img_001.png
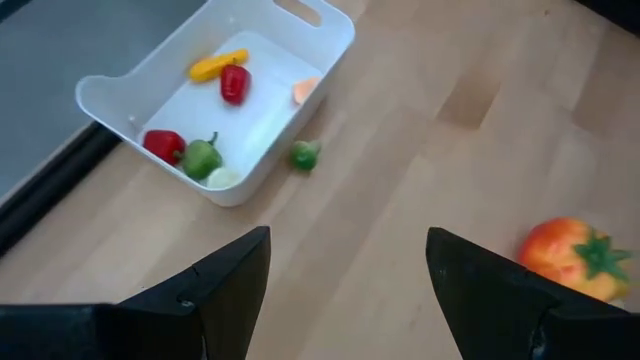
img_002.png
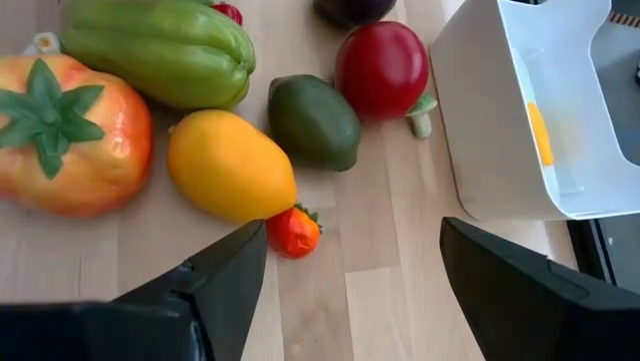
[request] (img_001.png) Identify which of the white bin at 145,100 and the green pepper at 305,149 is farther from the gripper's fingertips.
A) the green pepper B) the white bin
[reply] B) the white bin
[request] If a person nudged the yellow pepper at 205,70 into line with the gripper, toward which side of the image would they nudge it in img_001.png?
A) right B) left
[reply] A) right
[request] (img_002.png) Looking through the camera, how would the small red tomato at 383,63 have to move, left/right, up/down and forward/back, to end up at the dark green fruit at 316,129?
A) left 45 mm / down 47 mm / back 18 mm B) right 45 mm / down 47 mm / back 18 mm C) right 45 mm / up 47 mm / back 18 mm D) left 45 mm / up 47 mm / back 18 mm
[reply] A) left 45 mm / down 47 mm / back 18 mm
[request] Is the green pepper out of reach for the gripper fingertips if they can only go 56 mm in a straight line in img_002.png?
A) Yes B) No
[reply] A) Yes
